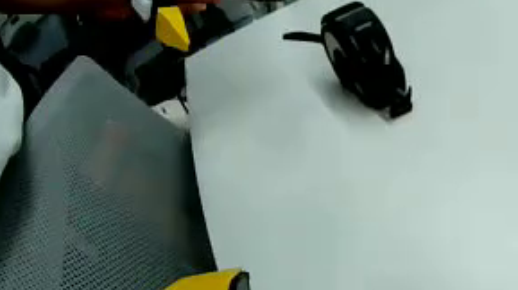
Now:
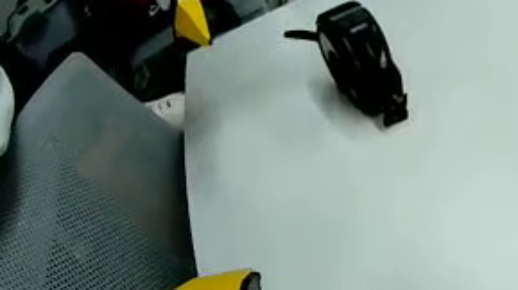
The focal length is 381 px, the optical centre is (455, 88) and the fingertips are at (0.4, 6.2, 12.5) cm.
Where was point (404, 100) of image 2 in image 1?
[409, 94]
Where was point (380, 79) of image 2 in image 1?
[385, 75]
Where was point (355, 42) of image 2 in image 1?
[361, 39]
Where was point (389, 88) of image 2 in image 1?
[393, 83]
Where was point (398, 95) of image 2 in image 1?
[403, 89]
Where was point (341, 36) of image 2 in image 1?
[347, 34]
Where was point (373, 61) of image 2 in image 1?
[378, 58]
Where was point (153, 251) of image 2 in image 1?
[166, 249]
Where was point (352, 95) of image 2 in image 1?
[357, 91]
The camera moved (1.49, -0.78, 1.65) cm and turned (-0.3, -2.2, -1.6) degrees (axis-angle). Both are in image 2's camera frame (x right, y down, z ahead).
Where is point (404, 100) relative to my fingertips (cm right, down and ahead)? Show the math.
Match in image 1: (409, 94)
Lens distortion: small
With the camera's turn undone = (409, 94) rotated by (0.3, 2.2, 1.6) degrees = (424, 91)
Disparity in x = 424 − 404 = 20 px
Pixels from centre = 424 − 455 = -31 px
Depth = (focal length × move right − pixels from centre × move ahead) ÷ disparity = (381 × 1.49 − (-31) × 1.65) ÷ 20 = (567.69 − (-51.15)) ÷ 20 = 618.84 ÷ 20 = 30.9 cm
Right of the camera = (x − centre x) × depth ÷ focal length = (404 − 455) × 30.9 ÷ 381 = -4.1 cm
Down from the camera = (y − centre y) × depth ÷ focal length = (100 − 88) × 30.9 ÷ 381 = 1.0 cm
From the fingertips = (right, down, depth) − fingertips = (-4.1, 1.0, 30.9) − (0.4, 6.2, 12.5) = (-4.5, -5.2, 18.4) cm
Between the fingers? no
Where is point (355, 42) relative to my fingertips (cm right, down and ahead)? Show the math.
Match in image 1: (361, 39)
Lens distortion: small
With the camera's turn undone = (361, 39) rotated by (0.3, 2.2, 1.6) degrees = (378, 35)
Disparity in x = 378 − 355 = 23 px
Pixels from centre = 378 − 455 = -77 px
Depth = (focal length × move right − pixels from centre × move ahead) ÷ disparity = (381 × 1.49 − (-77) × 1.65) ÷ 23 = (567.69 − (-127.05)) ÷ 23 = 694.74 ÷ 23 = 30.2 cm
Right of the camera ≈ -8.2 cm
Down from the camera ≈ -3.8 cm
From the fingertips = (right, down, depth) − fingertips = (-8.2, -3.8, 30.2) − (0.4, 6.2, 12.5) = (-8.6, -10.0, 17.7) cm
Between the fingers? no
